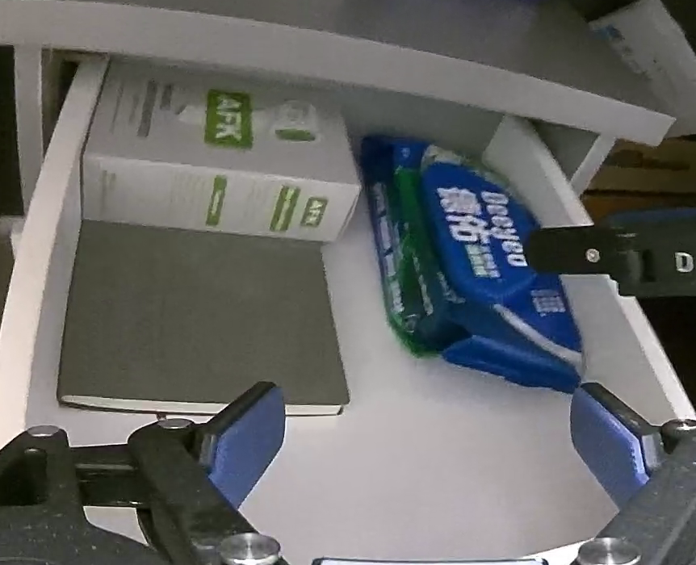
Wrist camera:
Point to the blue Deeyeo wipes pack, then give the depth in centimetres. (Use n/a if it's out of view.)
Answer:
x=479, y=258, 36 cm
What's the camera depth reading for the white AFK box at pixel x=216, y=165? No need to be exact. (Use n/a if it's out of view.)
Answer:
Around 33 cm.
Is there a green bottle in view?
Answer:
No.
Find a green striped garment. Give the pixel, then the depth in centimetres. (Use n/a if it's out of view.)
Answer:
n/a
